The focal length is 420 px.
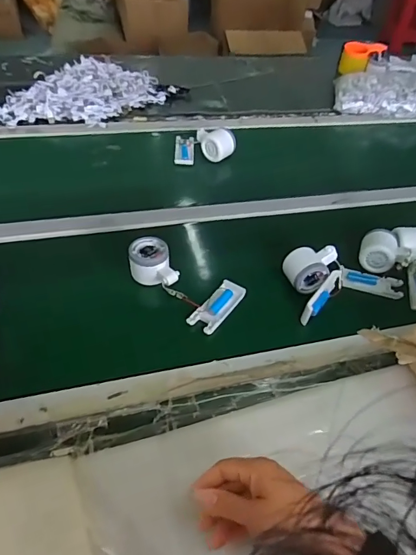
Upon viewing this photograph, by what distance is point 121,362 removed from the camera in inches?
33.07

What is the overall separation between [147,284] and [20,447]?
281 millimetres

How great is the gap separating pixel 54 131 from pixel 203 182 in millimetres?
339

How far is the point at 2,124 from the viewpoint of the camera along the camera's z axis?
0.963m

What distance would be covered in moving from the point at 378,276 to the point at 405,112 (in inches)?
25.21

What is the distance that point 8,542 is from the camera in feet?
1.216

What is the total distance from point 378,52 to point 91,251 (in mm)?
1083

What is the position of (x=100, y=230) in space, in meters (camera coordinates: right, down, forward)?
(-0.195, -0.084, 0.784)

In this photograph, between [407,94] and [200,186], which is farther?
[407,94]

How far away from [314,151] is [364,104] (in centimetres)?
16.5

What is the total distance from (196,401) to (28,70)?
106.6cm

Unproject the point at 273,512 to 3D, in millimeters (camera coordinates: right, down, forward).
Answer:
(58, 209, 352)

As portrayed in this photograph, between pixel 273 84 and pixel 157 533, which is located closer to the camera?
pixel 157 533

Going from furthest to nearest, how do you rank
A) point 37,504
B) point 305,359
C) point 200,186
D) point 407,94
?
point 407,94, point 200,186, point 305,359, point 37,504

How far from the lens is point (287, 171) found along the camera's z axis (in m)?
1.152

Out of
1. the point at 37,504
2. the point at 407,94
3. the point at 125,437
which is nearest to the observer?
the point at 37,504

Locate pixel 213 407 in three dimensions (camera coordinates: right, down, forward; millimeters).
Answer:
(6, 160, 505)

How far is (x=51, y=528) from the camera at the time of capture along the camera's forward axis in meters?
0.394

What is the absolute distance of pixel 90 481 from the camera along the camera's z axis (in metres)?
0.436

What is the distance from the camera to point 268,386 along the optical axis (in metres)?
0.523

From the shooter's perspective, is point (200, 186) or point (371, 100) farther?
point (371, 100)

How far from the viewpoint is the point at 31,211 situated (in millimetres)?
855

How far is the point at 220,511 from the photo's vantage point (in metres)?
0.367
